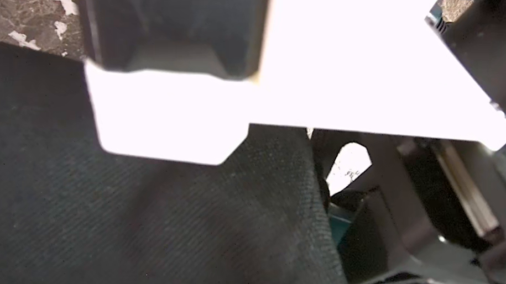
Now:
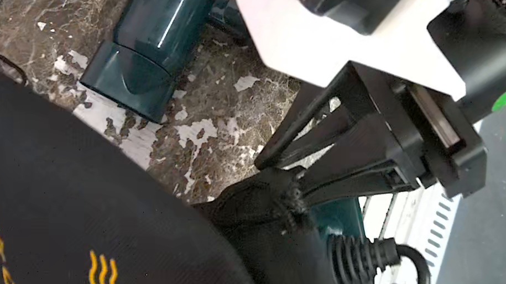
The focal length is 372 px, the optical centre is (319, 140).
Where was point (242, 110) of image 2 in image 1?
hidden
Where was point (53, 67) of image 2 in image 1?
out of view
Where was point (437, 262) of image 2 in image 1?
out of view
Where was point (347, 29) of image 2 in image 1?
moved
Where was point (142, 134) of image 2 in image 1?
hidden
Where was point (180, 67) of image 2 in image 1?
out of view
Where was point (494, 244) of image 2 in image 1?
out of view
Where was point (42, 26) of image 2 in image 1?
out of view
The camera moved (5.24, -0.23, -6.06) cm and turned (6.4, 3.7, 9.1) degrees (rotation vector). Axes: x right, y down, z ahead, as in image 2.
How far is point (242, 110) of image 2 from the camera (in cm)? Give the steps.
Match in image 1: hidden, so can't triangulate
Estimated depth ~ 38.4 cm
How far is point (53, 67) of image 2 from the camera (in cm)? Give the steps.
Match in image 1: out of view, so can't triangulate
Estimated depth ~ 33.2 cm
